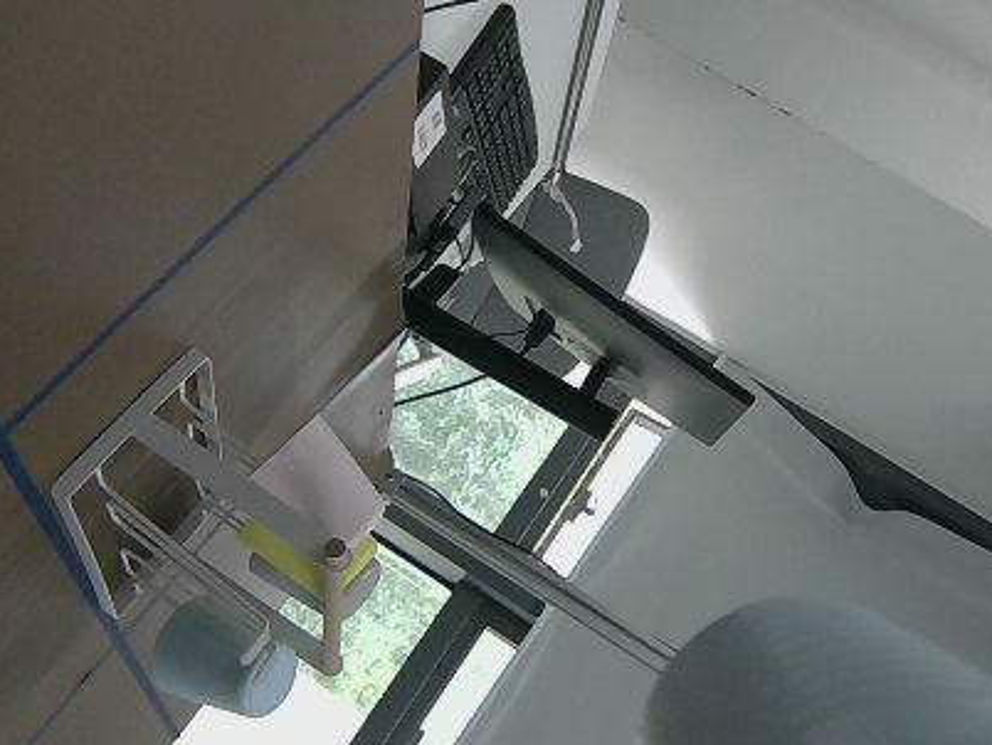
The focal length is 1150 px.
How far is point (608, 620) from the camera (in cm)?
142.2
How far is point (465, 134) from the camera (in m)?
1.302
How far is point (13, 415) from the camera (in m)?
0.624
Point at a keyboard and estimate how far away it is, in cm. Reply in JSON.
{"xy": [489, 92], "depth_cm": 130.6}
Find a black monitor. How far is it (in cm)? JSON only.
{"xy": [628, 351], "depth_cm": 115.9}
